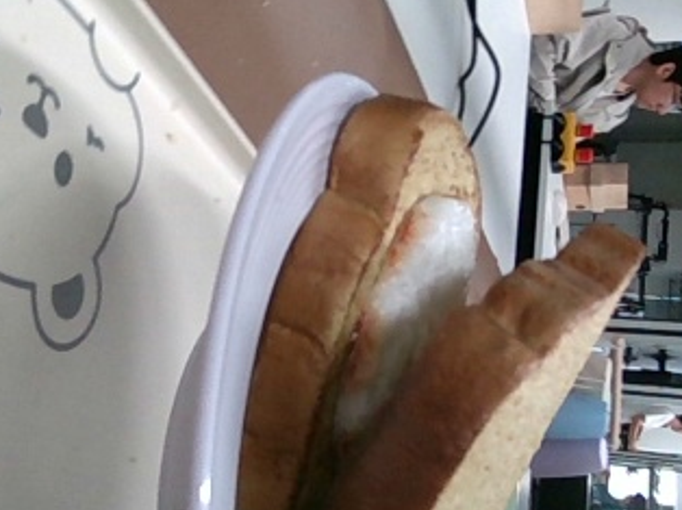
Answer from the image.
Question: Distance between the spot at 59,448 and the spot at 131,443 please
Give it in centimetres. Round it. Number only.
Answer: 4

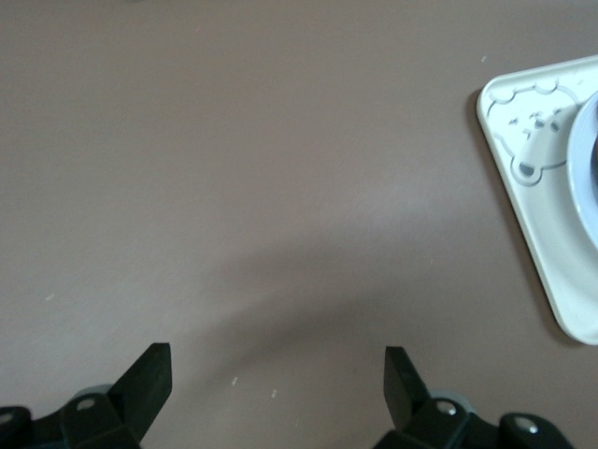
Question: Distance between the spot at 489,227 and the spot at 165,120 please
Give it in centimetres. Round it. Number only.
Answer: 31

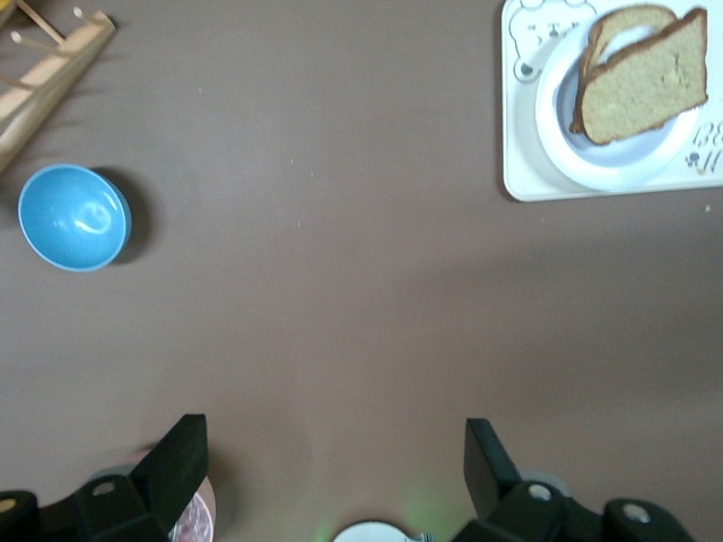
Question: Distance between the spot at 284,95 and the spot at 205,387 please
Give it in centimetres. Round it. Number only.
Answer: 44

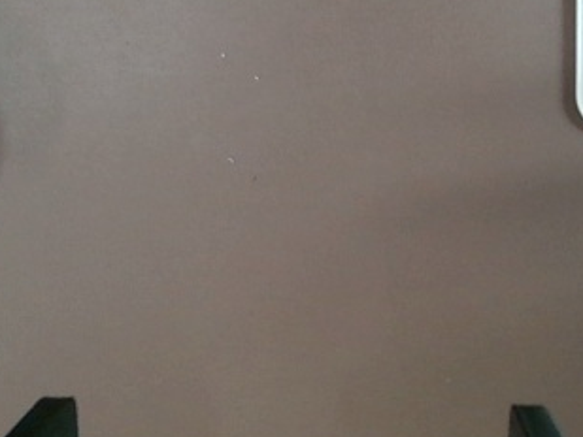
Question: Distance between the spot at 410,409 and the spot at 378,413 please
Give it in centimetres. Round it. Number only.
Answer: 3

